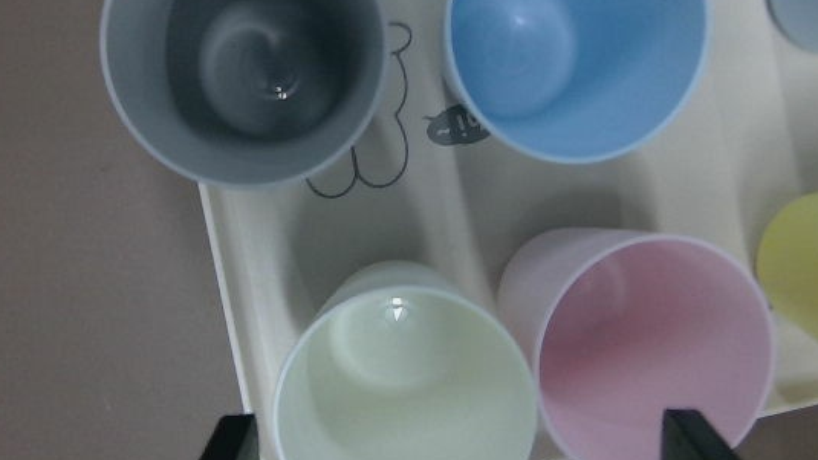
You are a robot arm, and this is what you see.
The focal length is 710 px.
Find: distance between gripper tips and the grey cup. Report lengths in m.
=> 0.169
